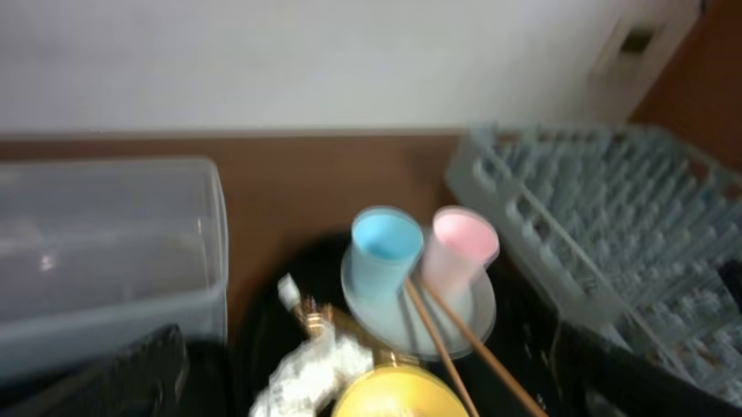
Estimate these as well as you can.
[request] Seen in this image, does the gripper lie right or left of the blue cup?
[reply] Left.
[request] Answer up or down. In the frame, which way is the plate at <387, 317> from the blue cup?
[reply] Down.
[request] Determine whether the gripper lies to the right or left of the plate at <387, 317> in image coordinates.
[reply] Left.
